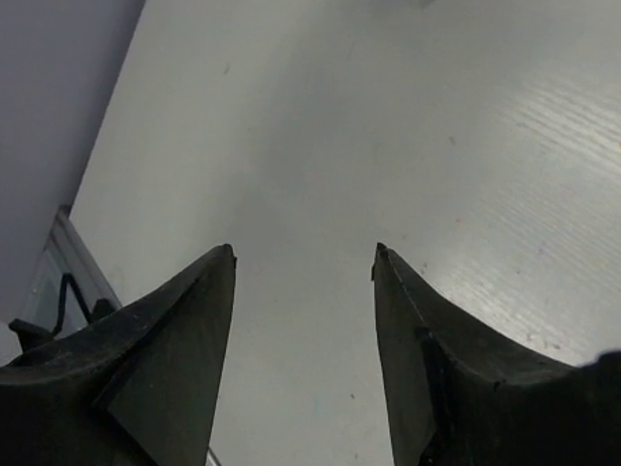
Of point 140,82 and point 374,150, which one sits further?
point 140,82

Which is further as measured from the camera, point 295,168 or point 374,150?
point 295,168

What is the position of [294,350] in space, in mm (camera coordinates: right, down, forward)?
(-13, 97, 461)

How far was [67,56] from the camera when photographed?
696 millimetres

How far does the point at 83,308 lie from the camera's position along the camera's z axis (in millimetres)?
722

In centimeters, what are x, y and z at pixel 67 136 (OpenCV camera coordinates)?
(-34.0, -13.5, 75.5)

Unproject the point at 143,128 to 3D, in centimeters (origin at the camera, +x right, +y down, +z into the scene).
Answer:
(-20.3, -12.8, 65.9)

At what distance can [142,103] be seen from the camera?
2.184ft

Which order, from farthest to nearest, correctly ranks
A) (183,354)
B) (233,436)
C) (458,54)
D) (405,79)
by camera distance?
(233,436), (405,79), (458,54), (183,354)

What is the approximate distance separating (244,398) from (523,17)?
38.3 centimetres

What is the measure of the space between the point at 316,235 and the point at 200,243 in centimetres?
16.2

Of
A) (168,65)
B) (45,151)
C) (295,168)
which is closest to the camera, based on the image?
(295,168)

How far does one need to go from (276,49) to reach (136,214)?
278 millimetres

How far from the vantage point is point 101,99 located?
2.476 feet

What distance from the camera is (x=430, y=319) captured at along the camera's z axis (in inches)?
3.67

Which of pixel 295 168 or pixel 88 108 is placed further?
pixel 88 108

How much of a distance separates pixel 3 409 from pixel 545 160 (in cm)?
32.9

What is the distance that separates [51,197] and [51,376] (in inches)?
31.79

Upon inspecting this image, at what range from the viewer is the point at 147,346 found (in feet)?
0.273

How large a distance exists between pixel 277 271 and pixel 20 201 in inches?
18.90

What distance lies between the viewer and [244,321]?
0.507m

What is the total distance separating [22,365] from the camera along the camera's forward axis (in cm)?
7.3

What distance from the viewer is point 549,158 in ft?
1.058
